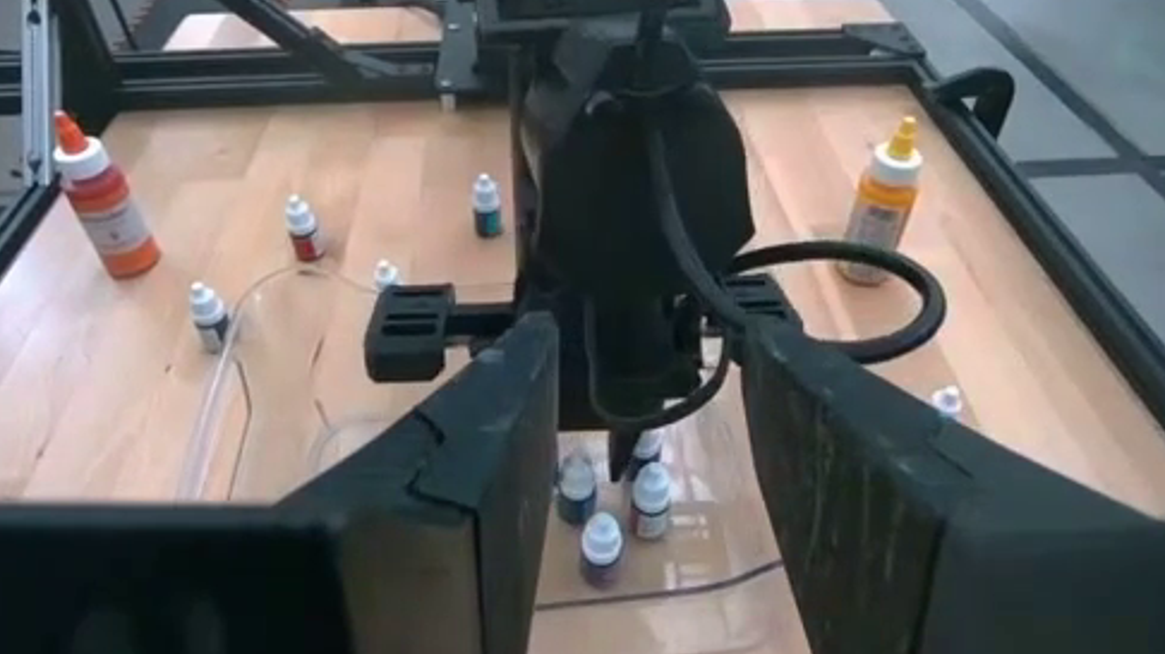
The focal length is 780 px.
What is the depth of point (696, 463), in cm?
41.8
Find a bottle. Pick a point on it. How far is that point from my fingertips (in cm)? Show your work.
Where the fingertips would meet: pixel (650, 375), depth ≈ 10.9 cm
Bottle: pixel (97, 185), depth ≈ 47.8 cm
Forward = object depth - fingertip depth = 47.8 - 10.9 = 36.9 cm
Right of the fingertips ≈ -30.7 cm
Down from the fingertips ≈ -5.4 cm
Distance = √(forward² + right² + down²) = √(36.9² + (-30.7)² + (-5.4)²) = 48.3 cm
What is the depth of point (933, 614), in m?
0.06
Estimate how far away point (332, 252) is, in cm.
54.6
